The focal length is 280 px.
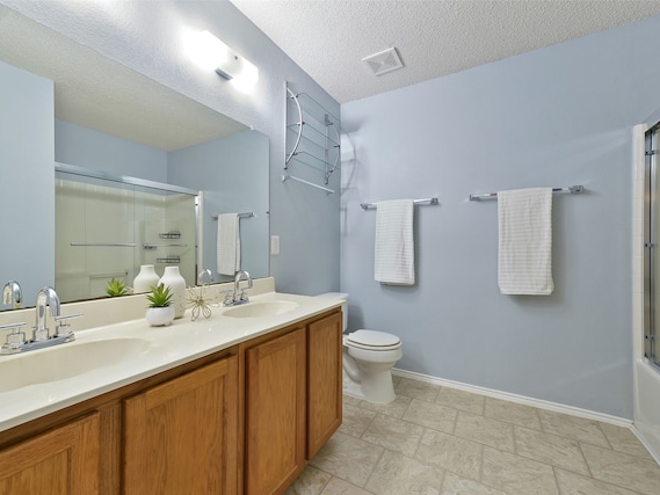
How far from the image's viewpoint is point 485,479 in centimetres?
130

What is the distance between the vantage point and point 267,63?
1.80 m

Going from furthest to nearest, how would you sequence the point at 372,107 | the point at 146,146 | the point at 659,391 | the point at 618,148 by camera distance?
the point at 372,107, the point at 618,148, the point at 659,391, the point at 146,146

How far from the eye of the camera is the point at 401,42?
6.11 ft

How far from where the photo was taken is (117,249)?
1090 millimetres

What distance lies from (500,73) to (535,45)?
0.75 ft

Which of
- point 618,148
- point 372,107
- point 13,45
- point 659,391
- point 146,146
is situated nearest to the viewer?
point 13,45

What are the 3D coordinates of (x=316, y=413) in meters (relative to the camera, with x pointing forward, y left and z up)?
(1.30, 0.07, -0.76)

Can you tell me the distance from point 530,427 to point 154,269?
2239mm

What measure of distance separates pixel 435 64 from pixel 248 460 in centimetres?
257

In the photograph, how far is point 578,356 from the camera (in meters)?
1.83

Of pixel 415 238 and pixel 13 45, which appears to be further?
pixel 415 238

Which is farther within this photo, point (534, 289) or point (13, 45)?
point (534, 289)

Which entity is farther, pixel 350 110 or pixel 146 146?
pixel 350 110

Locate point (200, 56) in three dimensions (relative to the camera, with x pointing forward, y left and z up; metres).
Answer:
(1.40, 0.65, 0.95)

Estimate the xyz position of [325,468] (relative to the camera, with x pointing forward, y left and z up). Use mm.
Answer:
(1365, 24, -1073)

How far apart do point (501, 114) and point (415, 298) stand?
4.92 ft

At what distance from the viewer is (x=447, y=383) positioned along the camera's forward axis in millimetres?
2192

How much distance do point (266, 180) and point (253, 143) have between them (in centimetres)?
23

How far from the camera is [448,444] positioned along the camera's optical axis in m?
1.54

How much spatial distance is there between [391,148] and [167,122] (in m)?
1.71

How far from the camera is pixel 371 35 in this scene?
5.90 ft

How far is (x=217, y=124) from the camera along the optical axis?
148 centimetres
